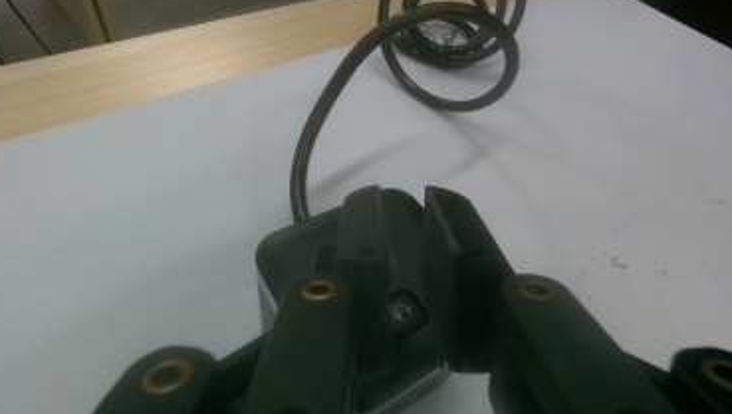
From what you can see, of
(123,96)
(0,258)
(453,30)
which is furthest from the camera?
(453,30)

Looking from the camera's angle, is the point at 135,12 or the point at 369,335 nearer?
the point at 369,335

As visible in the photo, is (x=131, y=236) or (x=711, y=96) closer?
(x=131, y=236)

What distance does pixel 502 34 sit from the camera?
0.649ft

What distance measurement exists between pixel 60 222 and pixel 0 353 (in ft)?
0.188

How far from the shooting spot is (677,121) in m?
0.310

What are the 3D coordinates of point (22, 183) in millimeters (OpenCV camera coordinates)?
(-160, -11, 196)

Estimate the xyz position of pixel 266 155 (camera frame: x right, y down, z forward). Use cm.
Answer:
(-5.3, -2.8, 22.9)

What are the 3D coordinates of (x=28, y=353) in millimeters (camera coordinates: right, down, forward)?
(-122, 53, 153)

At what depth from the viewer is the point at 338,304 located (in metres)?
0.070

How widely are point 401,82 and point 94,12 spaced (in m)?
1.264

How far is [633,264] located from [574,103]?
5.19 inches

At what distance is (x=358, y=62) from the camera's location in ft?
0.608

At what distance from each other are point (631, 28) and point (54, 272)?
0.475m

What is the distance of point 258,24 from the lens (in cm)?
34.3

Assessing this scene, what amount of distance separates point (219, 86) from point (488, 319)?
231mm

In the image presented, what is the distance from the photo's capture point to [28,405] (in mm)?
144

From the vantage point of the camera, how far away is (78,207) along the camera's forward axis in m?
0.193

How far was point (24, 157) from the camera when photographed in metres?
0.205

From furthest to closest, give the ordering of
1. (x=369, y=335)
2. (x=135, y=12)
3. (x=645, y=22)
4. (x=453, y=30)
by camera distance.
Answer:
(x=135, y=12) > (x=645, y=22) > (x=453, y=30) > (x=369, y=335)

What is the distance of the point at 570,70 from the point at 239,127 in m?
0.256

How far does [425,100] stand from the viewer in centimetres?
27.2

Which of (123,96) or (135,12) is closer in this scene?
(123,96)
